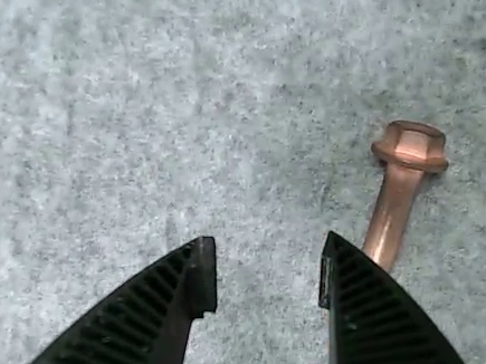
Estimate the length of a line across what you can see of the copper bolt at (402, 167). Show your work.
Real size ~ 3.6 cm
Endpoints: (365, 235), (426, 125)
Size in the image = sqrt((426 - 365)**2 + (235 - 125)**2) = 126 px
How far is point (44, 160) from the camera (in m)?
0.147
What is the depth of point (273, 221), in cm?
15.2
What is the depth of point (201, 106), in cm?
14.3
